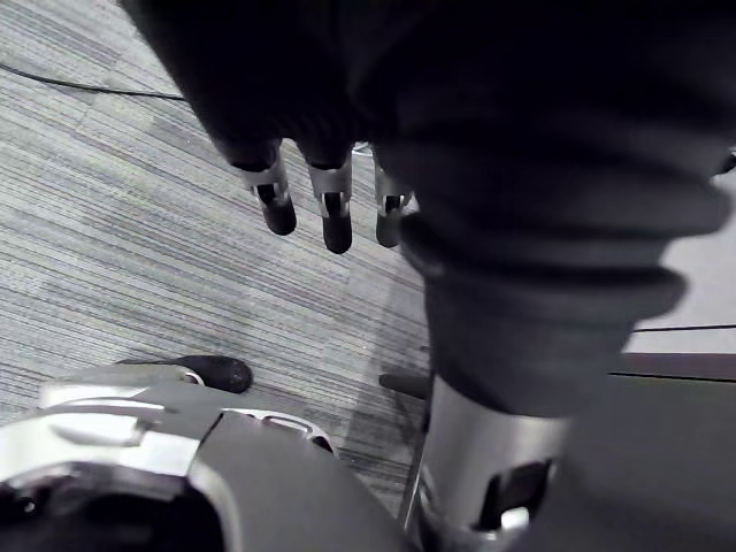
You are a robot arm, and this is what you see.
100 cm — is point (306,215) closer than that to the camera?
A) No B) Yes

B

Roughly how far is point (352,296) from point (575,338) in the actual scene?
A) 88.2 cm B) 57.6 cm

B

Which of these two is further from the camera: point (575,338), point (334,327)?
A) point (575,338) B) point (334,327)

B

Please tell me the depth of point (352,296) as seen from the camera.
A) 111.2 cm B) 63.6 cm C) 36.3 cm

B

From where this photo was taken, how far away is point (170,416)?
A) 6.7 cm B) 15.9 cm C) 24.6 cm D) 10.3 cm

B

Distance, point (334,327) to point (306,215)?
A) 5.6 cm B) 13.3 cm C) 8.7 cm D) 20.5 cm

D

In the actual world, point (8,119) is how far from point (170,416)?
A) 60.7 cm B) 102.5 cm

A

